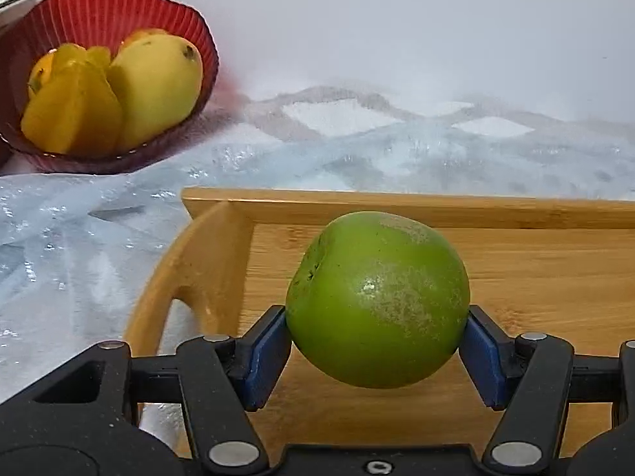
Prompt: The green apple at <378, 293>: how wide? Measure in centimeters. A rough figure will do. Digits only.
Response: 5

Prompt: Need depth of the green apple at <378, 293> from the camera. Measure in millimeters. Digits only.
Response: 123

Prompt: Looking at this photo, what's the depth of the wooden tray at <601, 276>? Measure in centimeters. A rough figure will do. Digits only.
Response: 26

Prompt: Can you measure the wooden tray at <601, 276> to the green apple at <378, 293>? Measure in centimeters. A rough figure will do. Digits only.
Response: 19

